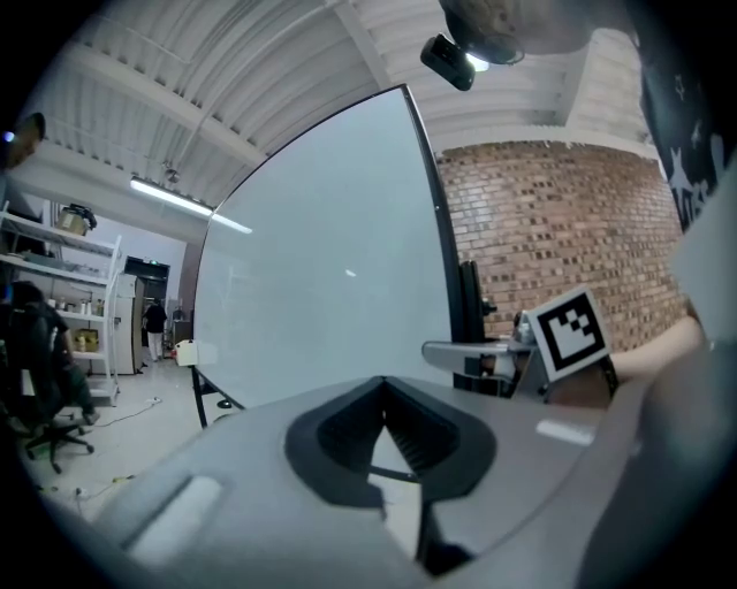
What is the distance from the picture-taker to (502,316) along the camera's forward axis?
0.770m

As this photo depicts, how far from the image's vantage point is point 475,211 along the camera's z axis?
88.9 centimetres

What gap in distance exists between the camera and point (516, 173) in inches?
30.66

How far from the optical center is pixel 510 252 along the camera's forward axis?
0.783 m

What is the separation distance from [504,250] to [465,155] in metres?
0.725

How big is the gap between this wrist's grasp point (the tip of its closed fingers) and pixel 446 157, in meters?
1.429

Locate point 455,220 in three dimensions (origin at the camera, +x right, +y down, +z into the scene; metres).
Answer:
(0.498, -0.431, 0.940)

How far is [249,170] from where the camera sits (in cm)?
131.1

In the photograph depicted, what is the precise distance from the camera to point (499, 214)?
2.700 ft

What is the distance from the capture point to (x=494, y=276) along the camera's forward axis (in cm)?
81.3

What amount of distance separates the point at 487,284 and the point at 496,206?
47.9 cm

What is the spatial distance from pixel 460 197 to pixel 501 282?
573mm

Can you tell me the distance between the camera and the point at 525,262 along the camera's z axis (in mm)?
742

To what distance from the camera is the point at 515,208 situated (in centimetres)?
78.0

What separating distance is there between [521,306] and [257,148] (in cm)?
227.4

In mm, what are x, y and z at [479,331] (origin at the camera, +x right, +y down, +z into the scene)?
(110, 41, 159)

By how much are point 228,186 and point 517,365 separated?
97.92 inches

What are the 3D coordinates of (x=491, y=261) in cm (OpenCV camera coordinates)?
(64.5, -16.5, 82.9)

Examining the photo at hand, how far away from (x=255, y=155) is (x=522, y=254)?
6.941 ft
